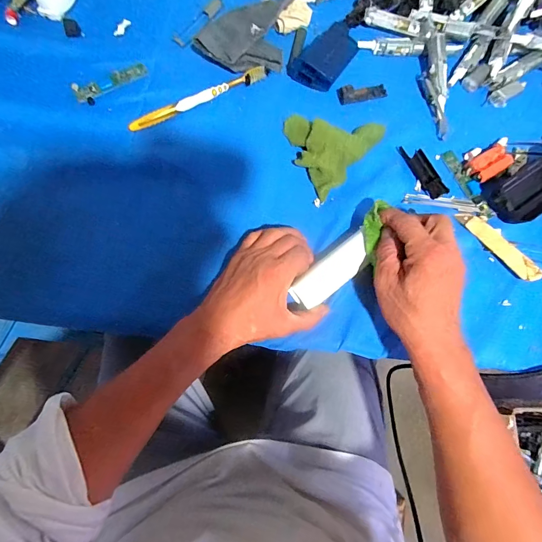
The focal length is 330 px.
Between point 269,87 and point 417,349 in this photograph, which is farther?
point 269,87

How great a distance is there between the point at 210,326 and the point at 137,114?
0.969ft

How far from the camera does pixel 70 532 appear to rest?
256 millimetres

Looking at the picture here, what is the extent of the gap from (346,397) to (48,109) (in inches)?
20.99

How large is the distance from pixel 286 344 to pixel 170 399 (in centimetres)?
12.6

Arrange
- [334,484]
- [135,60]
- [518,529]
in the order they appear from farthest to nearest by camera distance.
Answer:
[135,60], [334,484], [518,529]

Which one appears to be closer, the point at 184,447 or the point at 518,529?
the point at 518,529

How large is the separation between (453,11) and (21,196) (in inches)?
23.45

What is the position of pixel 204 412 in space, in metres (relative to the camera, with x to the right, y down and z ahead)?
(-0.099, 0.212, 0.495)

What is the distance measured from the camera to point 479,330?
354 mm

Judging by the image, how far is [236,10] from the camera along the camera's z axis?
0.44 metres

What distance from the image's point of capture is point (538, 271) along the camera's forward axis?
352 mm

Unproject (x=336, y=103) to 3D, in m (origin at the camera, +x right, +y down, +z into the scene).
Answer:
(0.083, -0.213, 0.420)

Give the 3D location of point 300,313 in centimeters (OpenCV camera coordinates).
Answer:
(3.0, 4.2, 33.1)

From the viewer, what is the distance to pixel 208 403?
0.50 m

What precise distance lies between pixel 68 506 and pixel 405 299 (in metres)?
0.31

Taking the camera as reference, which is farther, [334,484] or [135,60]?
[135,60]

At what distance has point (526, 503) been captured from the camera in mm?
251

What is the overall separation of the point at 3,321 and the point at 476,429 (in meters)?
0.68

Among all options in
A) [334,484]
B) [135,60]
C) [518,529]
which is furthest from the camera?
[135,60]

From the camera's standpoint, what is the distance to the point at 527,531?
0.806ft

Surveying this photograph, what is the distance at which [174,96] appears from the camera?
43.2 cm

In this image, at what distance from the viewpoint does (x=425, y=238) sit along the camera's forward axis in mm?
283
